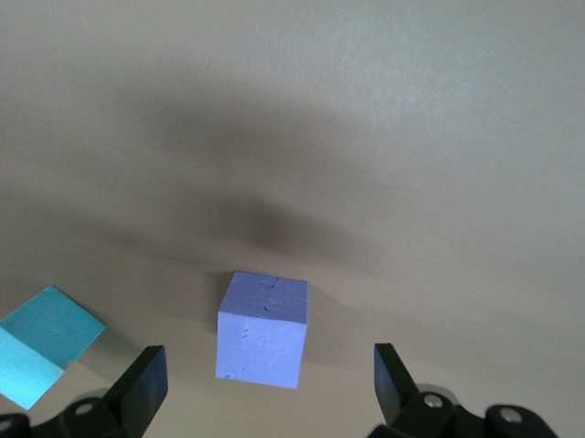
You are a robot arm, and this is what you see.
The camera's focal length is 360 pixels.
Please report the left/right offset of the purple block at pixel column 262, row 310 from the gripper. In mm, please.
left by 11 mm
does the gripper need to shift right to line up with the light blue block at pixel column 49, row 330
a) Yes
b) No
b
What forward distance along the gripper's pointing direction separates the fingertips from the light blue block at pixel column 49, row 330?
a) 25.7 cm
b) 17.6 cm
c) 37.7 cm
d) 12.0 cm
d
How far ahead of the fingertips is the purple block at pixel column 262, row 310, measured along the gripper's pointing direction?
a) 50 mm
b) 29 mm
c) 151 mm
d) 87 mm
d
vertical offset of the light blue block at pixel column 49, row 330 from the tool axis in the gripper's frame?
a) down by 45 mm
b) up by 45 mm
a
